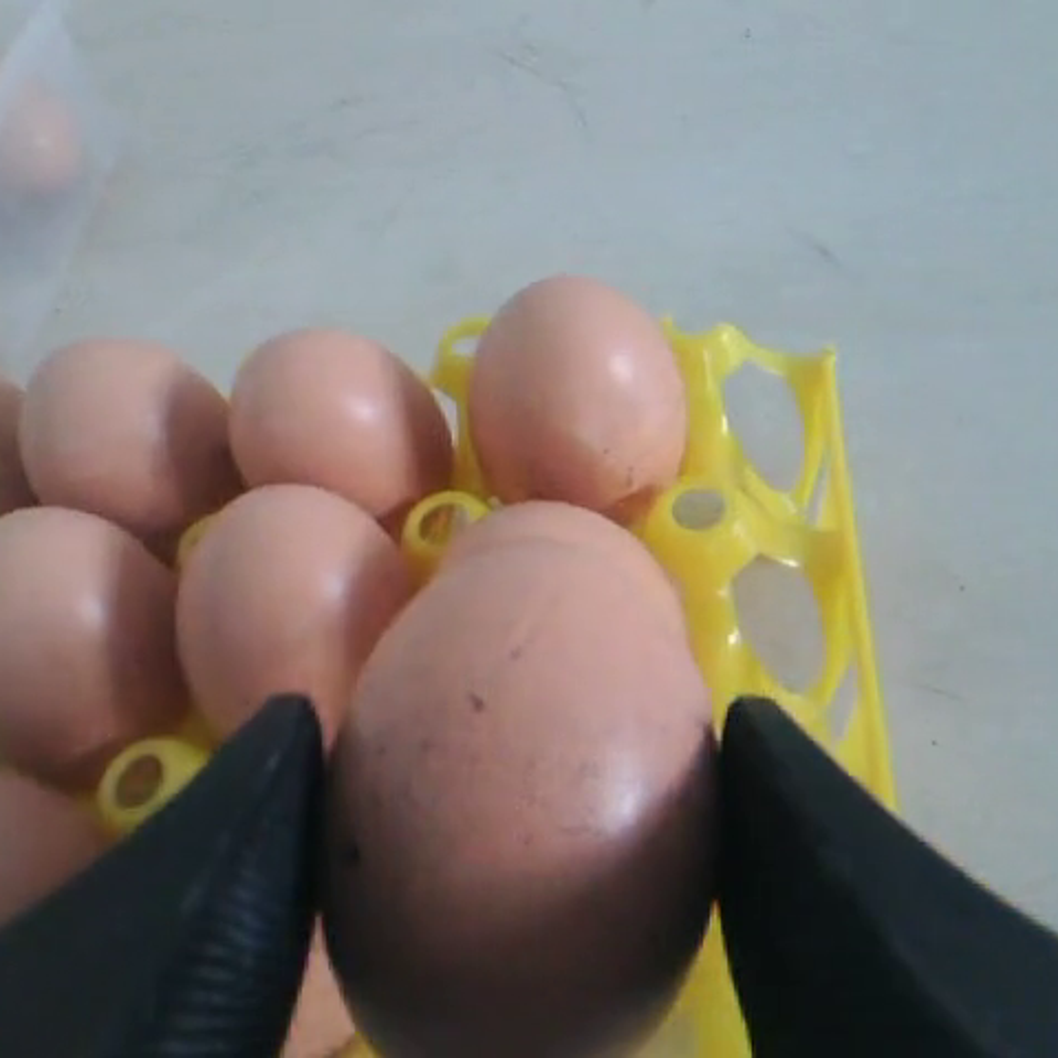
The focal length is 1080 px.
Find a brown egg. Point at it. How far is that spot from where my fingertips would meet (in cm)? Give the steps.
Where the fingertips would meet: at (523, 774), depth ≈ 12.0 cm
Brown egg: at (525, 774), depth ≈ 9.6 cm
Forward = object depth − fingertip depth = 9.6 − 12.0 = -2.4 cm
Right of the fingertips ≈ 0.0 cm
Down from the fingertips ≈ -0.6 cm
Total distance = √(forward² + right² + down²) = √((-2.4)² + 0.0² + (-0.6)²) = 2.5 cm
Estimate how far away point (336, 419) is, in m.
0.19
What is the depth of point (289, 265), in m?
0.35
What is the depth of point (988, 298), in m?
0.27
